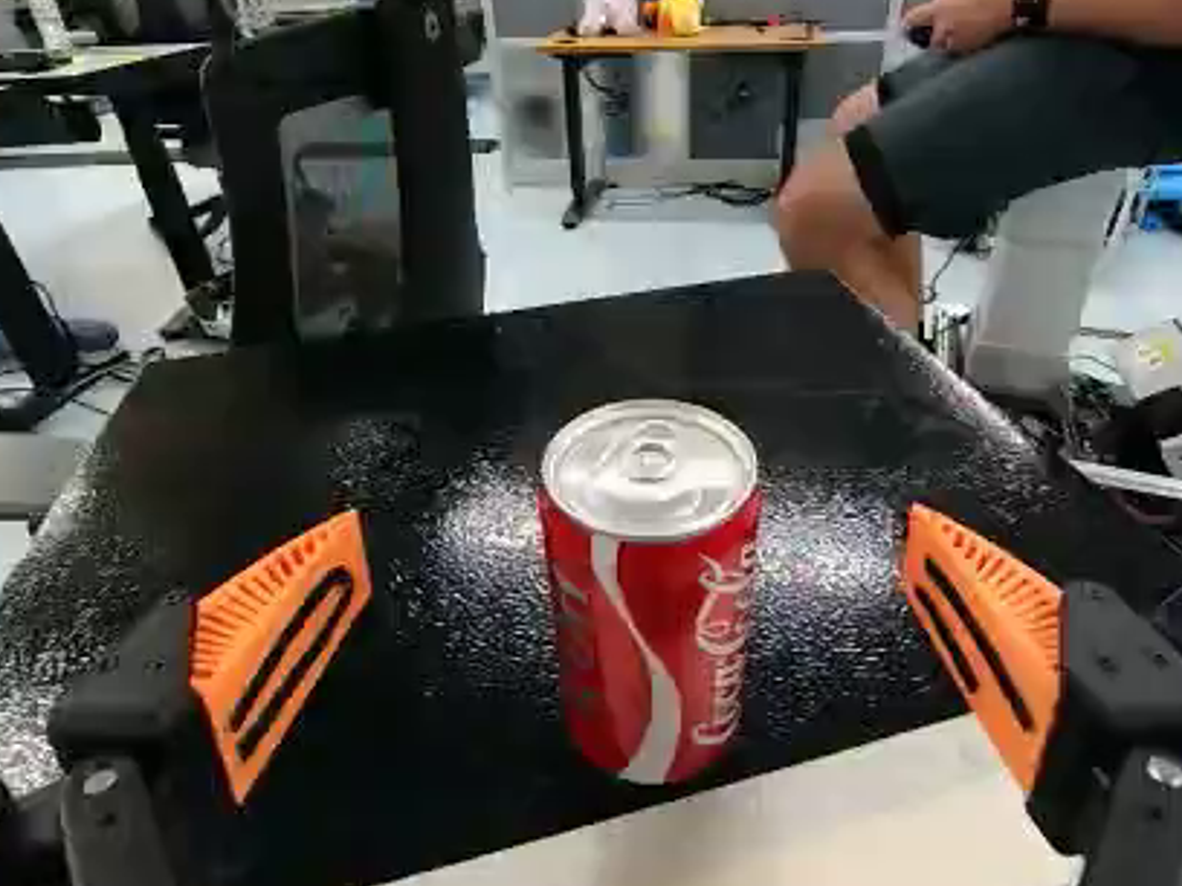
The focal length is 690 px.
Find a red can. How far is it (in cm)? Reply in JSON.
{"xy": [647, 479], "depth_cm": 16.8}
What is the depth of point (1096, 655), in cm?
11.6
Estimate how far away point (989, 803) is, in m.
0.199
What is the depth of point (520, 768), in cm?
21.2
